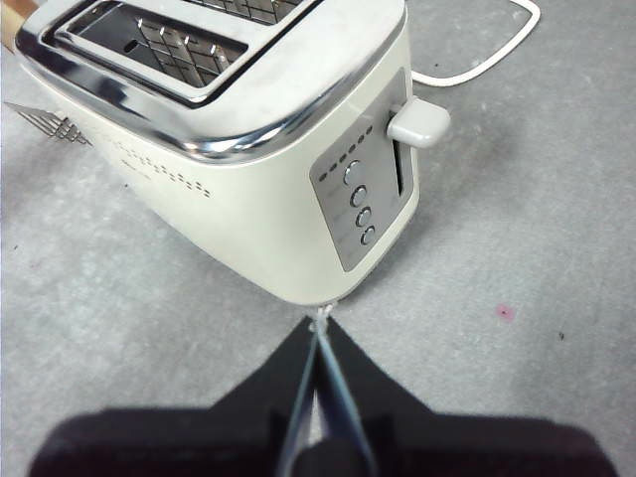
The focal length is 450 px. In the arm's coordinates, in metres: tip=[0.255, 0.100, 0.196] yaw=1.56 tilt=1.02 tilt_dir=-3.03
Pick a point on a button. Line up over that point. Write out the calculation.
Button: pixel (359, 196)
Where the gripper would land: (381, 455)
Offset right in the picture ≈ 0.005 m, ignoring height (the point only appears left of the landing spot because of the viewpoint)
Offset up in the picture ≈ 0.117 m
Picture right, in the arm's axes = (cos(yaw), sin(yaw)) = (cos(1.56), sin(1.56)) = (0.011, 1.000)
Picture up, in the arm's axes = (-sin(yaw), cos(yaw)) = (-1.000, 0.011)
Move = offset right × picture right + offset up × picture up = 0.005 × (0.011, 1.000) + 0.117 × (-1.000, 0.011) = (-0.117, 0.006) m
New position = tip + move = (0.255, 0.100) + (-0.117, 0.006) = (0.138, 0.106) m
Distance to move = √((-0.117)² + 0.006²) = 0.117 m
Lined up before the move (within 0.02 m)? 0.117 ≥ 0.02, so no
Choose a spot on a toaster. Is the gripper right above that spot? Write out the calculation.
Toaster: pixel (265, 123)
Where the gripper would land: (381, 455)
Offset right in the picture ≈ -0.028 m
Offset up in the picture ≈ 0.100 m
Picture right, in the arm's axes = (cos(yaw), sin(yaw)) = (cos(1.56), sin(1.56)) = (0.011, 1.000)
Picture up, in the arm's axes = (-sin(yaw), cos(yaw)) = (-1.000, 0.011)
Move = offset right × picture right + offset up × picture up = -0.028 × (0.011, 1.000) + 0.100 × (-1.000, 0.011) = (-0.100, -0.027) m
New position = tip + move = (0.255, 0.100) + (-0.100, -0.027) = (0.155, 0.073) m
Distance to move = √((-0.100)² + (-0.027)²) = 0.104 m
Lined up (within 0.02 m)? 0.104 ≥ 0.02, so no
